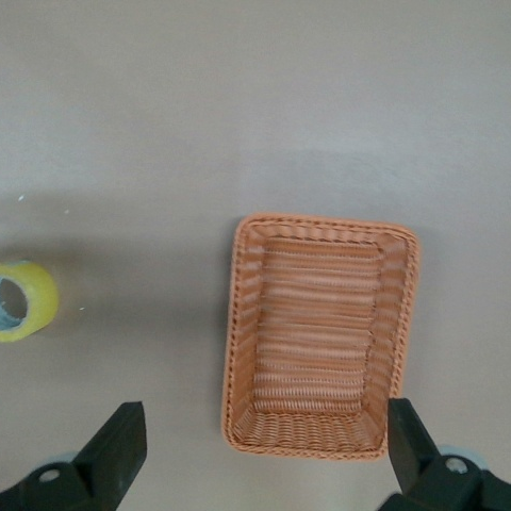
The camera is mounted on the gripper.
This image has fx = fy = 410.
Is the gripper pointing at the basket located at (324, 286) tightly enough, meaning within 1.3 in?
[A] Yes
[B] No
B
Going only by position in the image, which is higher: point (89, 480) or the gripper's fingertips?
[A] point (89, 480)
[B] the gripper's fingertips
B
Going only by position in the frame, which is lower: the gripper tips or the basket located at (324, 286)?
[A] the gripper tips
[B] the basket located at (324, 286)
A
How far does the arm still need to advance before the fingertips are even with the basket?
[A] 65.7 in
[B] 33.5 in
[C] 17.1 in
C
